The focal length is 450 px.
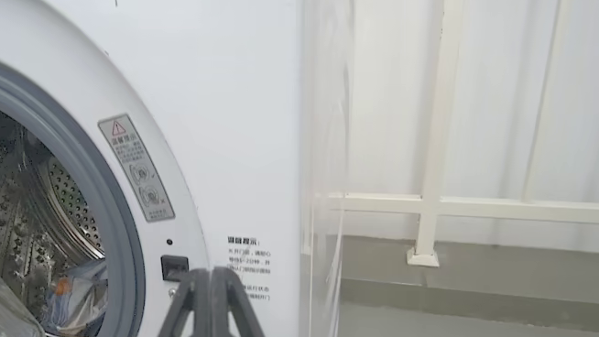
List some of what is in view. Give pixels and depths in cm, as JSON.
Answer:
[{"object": "white railing", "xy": [440, 108], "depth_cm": 94.7}, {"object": "washing machine", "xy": [206, 64], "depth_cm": 23.9}]

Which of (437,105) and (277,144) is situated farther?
(437,105)

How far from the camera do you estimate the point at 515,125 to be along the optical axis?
0.994 meters

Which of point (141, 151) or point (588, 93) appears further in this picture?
point (588, 93)

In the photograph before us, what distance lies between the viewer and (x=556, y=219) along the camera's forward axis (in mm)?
1004

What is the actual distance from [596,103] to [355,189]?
0.458m

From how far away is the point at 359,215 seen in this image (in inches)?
43.22

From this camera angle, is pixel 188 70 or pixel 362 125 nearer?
pixel 188 70

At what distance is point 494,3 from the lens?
933 millimetres

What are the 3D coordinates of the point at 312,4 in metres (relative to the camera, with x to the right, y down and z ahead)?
(0.006, -0.085, 0.250)

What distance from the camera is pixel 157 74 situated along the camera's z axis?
0.794ft

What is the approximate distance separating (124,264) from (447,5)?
741 millimetres

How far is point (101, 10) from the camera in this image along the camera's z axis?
0.239m

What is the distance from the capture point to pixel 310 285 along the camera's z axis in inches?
11.76

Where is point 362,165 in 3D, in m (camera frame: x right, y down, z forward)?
(0.130, -0.005, 1.035)

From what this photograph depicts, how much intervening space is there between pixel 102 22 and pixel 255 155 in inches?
4.43

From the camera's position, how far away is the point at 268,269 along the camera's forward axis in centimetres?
26.5

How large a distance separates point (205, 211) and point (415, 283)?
82.5cm
